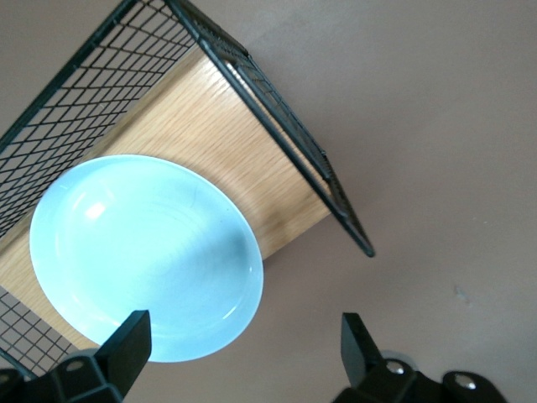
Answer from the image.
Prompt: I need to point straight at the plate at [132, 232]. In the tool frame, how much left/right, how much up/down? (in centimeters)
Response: Shift 10.1 cm left and 2.3 cm up.

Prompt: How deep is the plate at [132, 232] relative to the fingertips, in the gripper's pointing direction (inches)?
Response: The plate at [132, 232]: 4.2 in.

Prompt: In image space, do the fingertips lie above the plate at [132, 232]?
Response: No.

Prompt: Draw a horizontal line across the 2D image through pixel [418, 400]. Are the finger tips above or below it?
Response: The finger tips appear above pixel [418, 400] in the 2D image.

